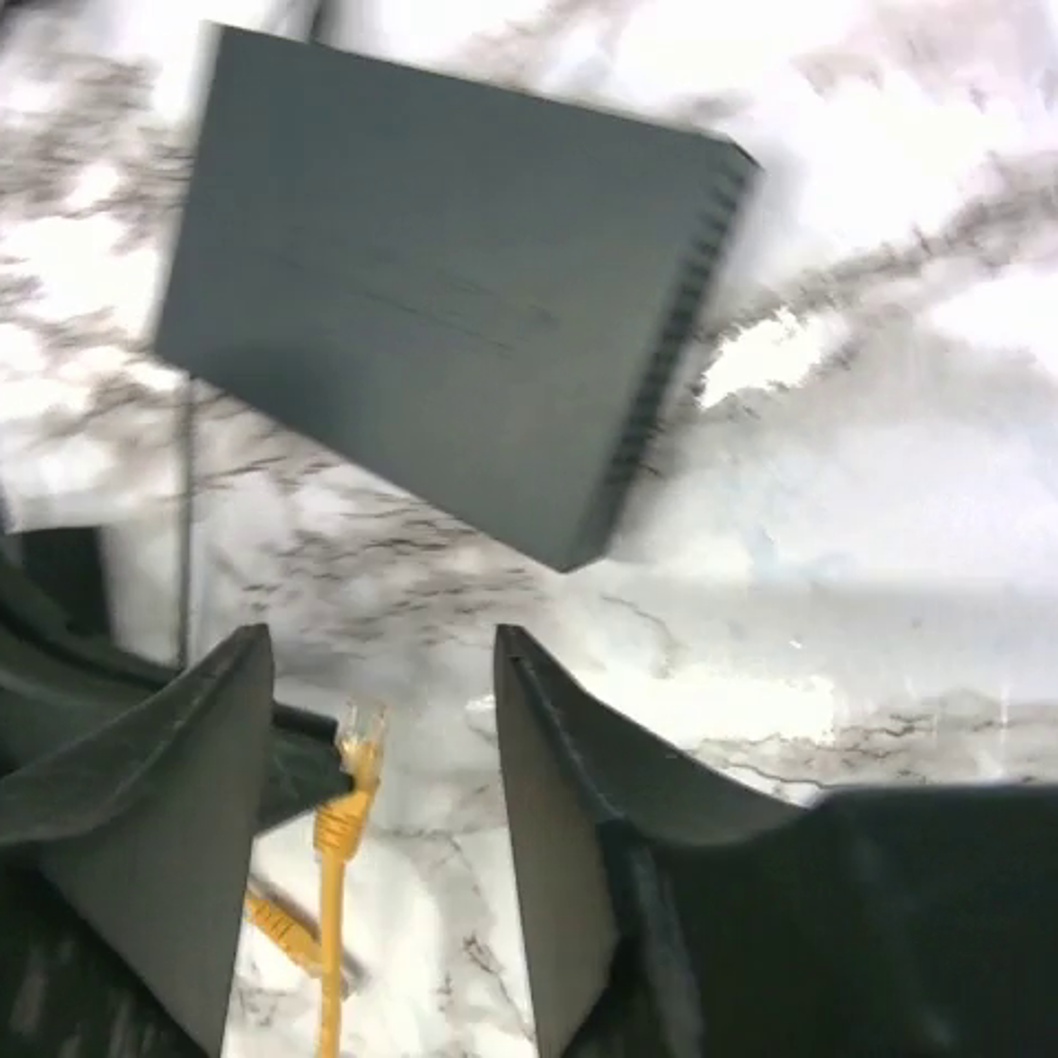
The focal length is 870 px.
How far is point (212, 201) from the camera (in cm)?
25.3
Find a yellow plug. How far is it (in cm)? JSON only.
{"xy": [338, 825], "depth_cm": 21.1}
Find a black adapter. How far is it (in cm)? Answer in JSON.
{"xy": [441, 274], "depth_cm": 21.3}
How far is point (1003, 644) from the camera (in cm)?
17.8
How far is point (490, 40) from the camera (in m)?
0.23
